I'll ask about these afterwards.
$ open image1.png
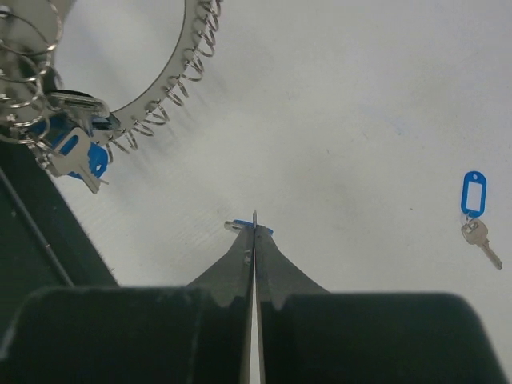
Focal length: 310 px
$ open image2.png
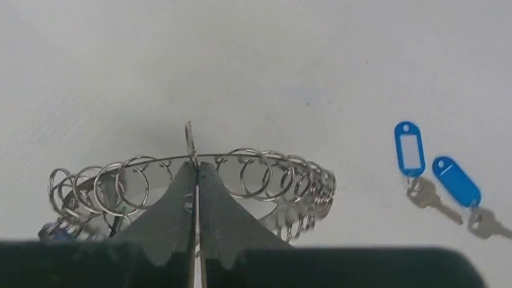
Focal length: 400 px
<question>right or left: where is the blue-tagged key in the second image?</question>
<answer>Right</answer>
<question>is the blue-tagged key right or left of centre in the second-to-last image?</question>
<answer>Right</answer>
